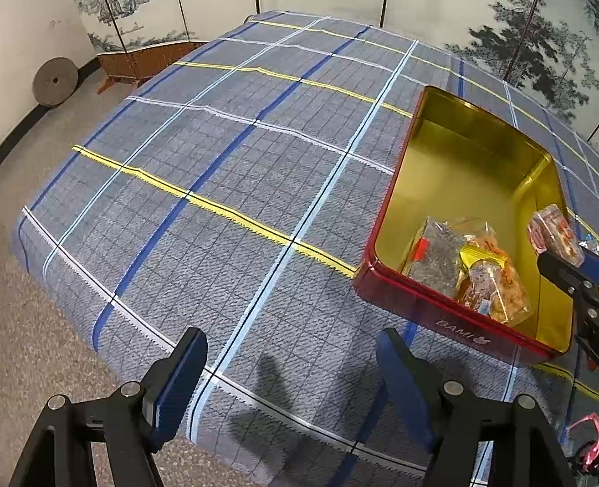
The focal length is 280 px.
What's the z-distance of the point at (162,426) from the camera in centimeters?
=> From where the picture was taken, the point at (162,426) is about 5.9 cm away.
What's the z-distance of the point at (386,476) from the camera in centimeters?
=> From where the picture was taken, the point at (386,476) is about 12.7 cm away.
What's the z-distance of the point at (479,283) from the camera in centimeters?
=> From where the picture was taken, the point at (479,283) is about 16.0 cm away.
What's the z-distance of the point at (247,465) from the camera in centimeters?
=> From where the picture was taken, the point at (247,465) is about 13.7 cm away.
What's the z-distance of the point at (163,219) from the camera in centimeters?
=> From where the picture was taken, the point at (163,219) is about 21.8 cm away.
